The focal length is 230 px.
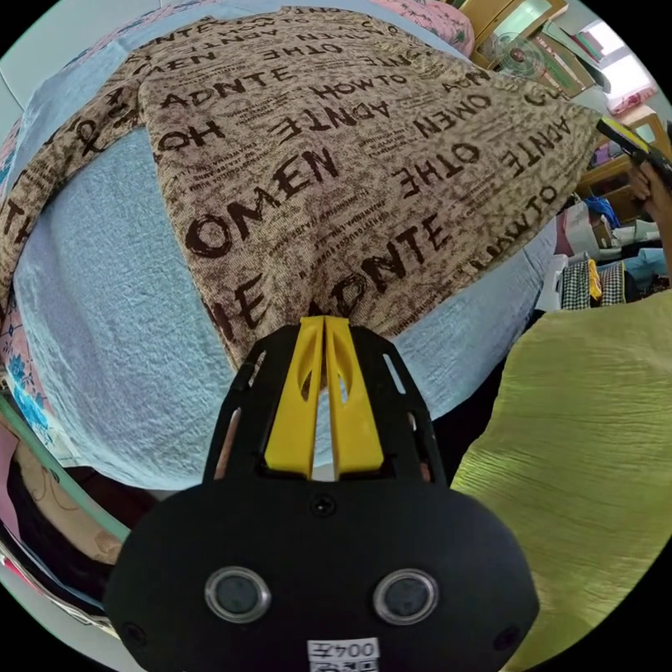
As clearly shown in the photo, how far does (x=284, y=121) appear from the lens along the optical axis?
207 mm

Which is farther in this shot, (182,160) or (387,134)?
(387,134)

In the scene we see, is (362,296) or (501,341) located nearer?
(362,296)

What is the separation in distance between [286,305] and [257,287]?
3.1cm

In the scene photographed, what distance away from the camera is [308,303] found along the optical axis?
21.2 cm

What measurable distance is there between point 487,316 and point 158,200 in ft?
1.433

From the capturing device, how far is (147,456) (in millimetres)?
169

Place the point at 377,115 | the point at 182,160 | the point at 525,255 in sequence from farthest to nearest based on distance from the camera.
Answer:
the point at 525,255
the point at 377,115
the point at 182,160

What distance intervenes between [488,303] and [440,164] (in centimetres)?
21.5

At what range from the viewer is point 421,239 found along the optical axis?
0.254 metres

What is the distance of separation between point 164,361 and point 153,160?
0.240m

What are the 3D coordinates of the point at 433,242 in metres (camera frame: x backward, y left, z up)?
(-0.258, -0.120, 0.113)

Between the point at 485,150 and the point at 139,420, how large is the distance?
66.5 centimetres

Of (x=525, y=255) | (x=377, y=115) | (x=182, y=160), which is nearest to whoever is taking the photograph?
(x=182, y=160)

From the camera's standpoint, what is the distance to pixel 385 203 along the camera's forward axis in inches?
9.51

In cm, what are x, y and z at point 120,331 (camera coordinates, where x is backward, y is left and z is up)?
(-17.1, 21.4, 0.1)

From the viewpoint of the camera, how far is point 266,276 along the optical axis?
20.4 cm

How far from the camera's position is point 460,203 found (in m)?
0.274

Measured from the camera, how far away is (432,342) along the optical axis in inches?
10.30

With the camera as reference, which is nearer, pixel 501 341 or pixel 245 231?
pixel 245 231

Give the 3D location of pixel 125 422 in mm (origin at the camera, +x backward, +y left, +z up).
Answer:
(-162, 206, -89)

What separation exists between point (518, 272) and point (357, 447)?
1.351 feet

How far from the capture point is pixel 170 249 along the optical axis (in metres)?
0.186
